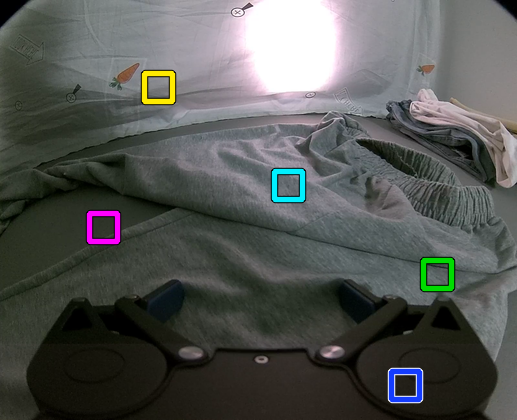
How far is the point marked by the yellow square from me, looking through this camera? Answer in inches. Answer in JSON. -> {"estimate_in": 16.3}
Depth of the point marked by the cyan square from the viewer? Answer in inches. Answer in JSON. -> {"estimate_in": 9.2}
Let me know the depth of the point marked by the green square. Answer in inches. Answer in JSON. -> {"estimate_in": 6.1}
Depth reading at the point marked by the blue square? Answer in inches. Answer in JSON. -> {"estimate_in": 1.5}
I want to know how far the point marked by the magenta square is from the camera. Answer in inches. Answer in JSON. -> {"estimate_in": 8.5}
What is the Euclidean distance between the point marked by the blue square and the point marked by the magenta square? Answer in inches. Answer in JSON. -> {"estimate_in": 10.7}
